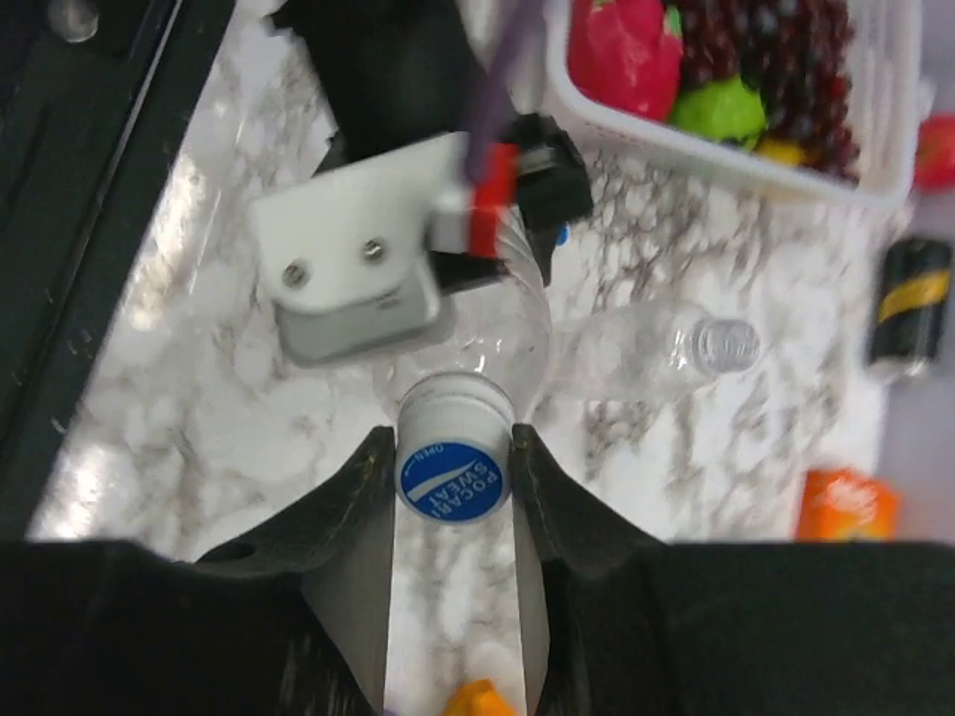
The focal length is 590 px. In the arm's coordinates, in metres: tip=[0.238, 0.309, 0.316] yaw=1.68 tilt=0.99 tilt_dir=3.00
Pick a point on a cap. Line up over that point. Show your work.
Cap: at (455, 416)
Going straight down, the gripper lands at: (457, 438)
Error right in the image ≈ -0.006 m
Error up in the image ≈ 0.006 m
Image right, in the arm's axes = (cos(yaw), sin(yaw)) = (cos(1.68), sin(1.68)) = (-0.109, 0.994)
Image up, in the arm's axes = (-sin(yaw), cos(yaw)) = (-0.994, -0.109)
Move = error right × image right + error up × image up = -0.006 × (-0.109, 0.994) + 0.006 × (-0.994, -0.109) = (-0.005, -0.007) m
Target = tip + move = (0.238, 0.309) + (-0.005, -0.007) = (0.233, 0.302) m
Length of the move = √((-0.005)² + (-0.007)²) = 0.009 m
Lined up before moving (within 0.02 m)? 0.009 < 0.02, so yes
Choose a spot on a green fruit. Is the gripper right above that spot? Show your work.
Green fruit: at (721, 111)
Going straight down, the gripper lands at: (457, 438)
Error right in the image ≈ 0.293 m
Error up in the image ≈ 0.242 m
Image right, in the arm's axes = (cos(yaw), sin(yaw)) = (cos(1.68), sin(1.68)) = (-0.109, 0.994)
Image up, in the arm's axes = (-sin(yaw), cos(yaw)) = (-0.994, -0.109)
Move = error right × image right + error up × image up = 0.293 × (-0.109, 0.994) + 0.242 × (-0.994, -0.109) = (-0.272, 0.265) m
Target = tip + move = (0.238, 0.309) + (-0.272, 0.265) = (-0.034, 0.574) m
Length of the move = √((-0.272)² + 0.265²) = 0.380 m
Lined up (within 0.02 m)? 0.380 ≥ 0.02, so no
